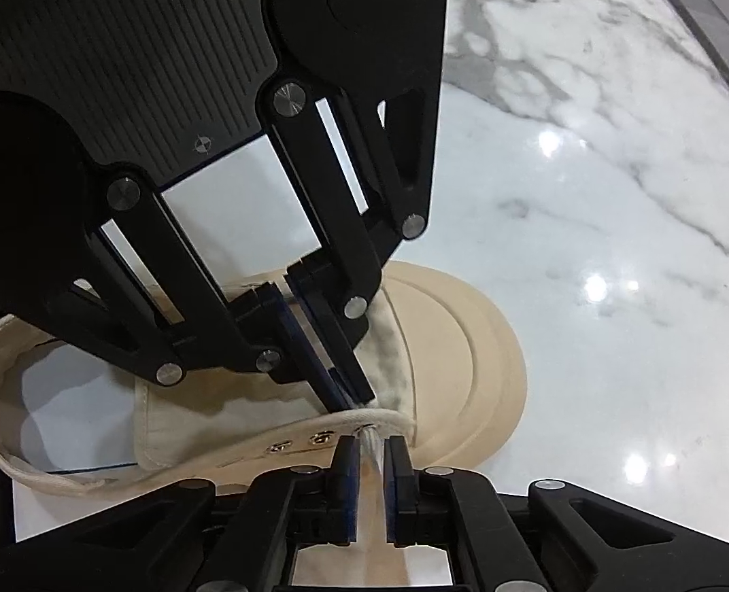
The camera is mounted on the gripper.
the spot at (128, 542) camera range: 7 cm
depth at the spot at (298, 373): 15 cm
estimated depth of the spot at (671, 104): 35 cm
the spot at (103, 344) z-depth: 11 cm
